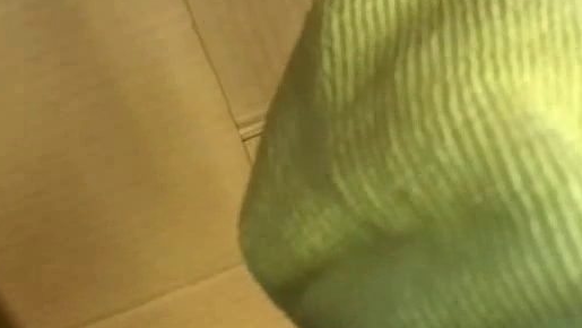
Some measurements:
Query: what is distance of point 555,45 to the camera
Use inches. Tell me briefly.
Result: Point 555,45 appears at a camera distance of 4.3 inches.
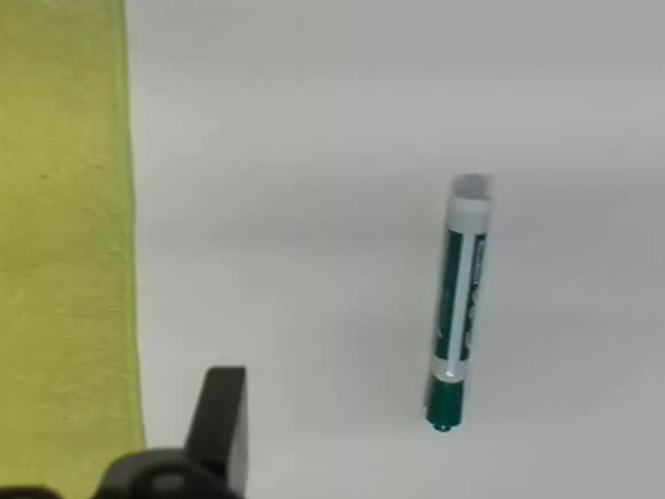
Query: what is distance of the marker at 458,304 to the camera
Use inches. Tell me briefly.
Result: The marker at 458,304 appears at a camera distance of 16.5 inches.
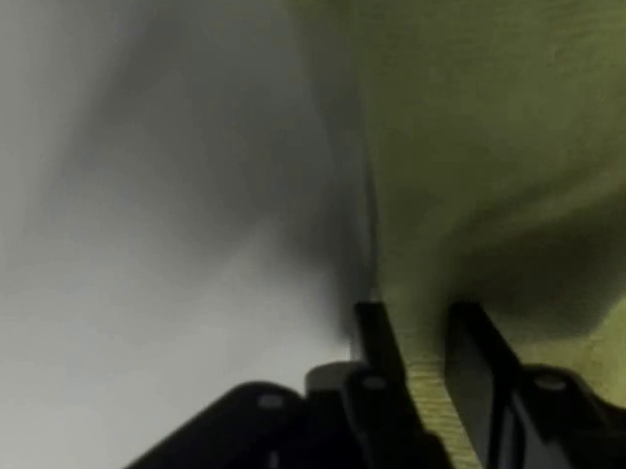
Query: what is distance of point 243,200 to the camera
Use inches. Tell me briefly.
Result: Point 243,200 appears at a camera distance of 6.4 inches.
